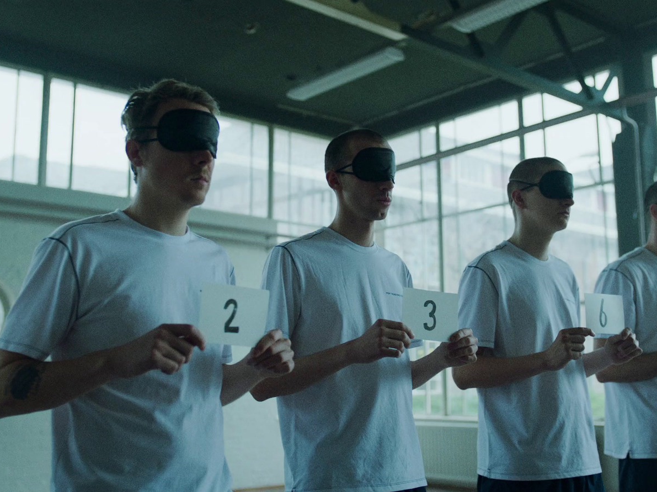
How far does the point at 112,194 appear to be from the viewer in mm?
9046

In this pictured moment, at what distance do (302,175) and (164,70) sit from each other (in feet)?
9.03

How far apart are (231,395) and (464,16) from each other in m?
5.01

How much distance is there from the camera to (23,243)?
26.7ft

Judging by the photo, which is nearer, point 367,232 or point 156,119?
point 156,119

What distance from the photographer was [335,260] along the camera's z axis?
7.71ft

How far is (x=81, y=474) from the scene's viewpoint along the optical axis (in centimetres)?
157

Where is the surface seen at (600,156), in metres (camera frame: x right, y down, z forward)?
(3.04, -1.00, 8.10)

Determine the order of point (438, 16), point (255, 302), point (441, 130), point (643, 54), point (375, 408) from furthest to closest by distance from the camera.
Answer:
point (441, 130), point (643, 54), point (438, 16), point (375, 408), point (255, 302)

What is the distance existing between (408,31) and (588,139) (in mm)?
3000

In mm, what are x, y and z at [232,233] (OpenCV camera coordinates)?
(-1286, -162, 9785)

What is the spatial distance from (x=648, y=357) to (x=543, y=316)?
693 mm

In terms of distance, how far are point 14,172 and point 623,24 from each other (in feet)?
22.7

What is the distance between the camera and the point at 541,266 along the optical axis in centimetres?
288

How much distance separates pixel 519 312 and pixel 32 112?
24.2 ft

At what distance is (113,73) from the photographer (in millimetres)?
9101

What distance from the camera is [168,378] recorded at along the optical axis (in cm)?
169

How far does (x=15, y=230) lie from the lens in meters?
8.09

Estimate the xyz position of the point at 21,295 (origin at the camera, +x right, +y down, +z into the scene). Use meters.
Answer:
(-0.66, 0.11, 1.58)

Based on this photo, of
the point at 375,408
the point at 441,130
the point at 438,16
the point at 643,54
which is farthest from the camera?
the point at 441,130

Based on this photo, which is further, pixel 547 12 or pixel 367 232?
pixel 547 12

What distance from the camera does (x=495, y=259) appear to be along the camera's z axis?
111 inches

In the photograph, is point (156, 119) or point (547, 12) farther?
point (547, 12)
